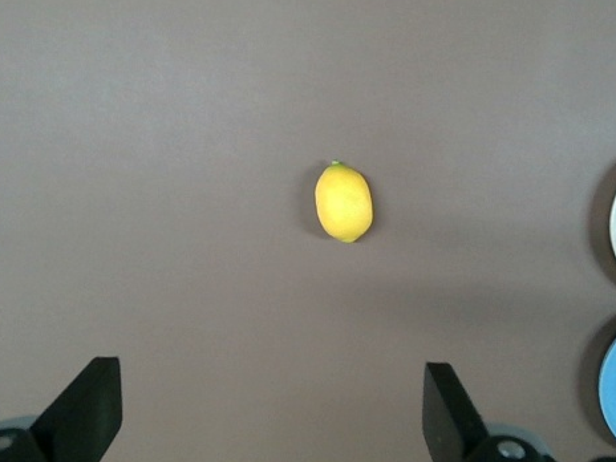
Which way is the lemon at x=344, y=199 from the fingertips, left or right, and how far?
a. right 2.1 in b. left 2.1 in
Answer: a
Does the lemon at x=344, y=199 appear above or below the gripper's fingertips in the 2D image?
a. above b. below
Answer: a
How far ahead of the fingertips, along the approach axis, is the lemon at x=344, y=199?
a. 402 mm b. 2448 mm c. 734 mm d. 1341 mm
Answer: a
